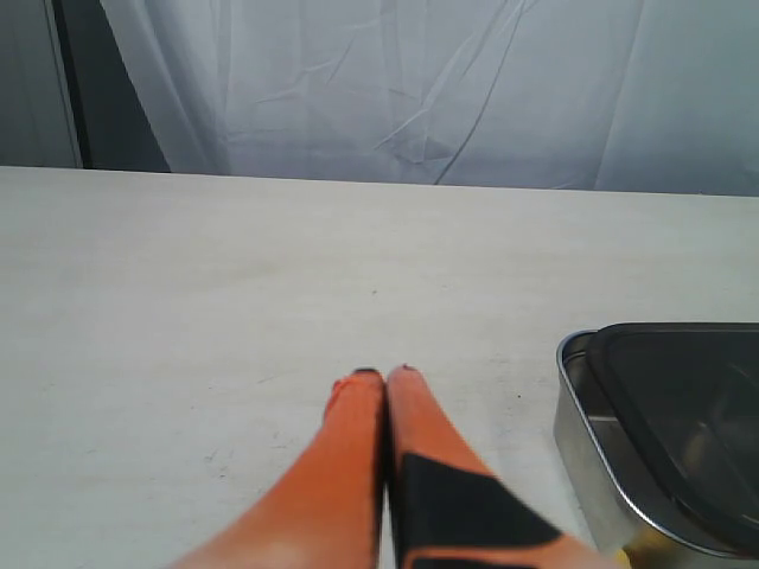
**Robot self-check: advance 0.11 meters in gripper direction; still short of the dark lid seen at (678, 382)? Reply YES or NO.**
YES.

**Give the lateral move that would center the gripper on the dark lid seen at (678, 382). Use m. No need to be exact. Positive means left.**
-0.18

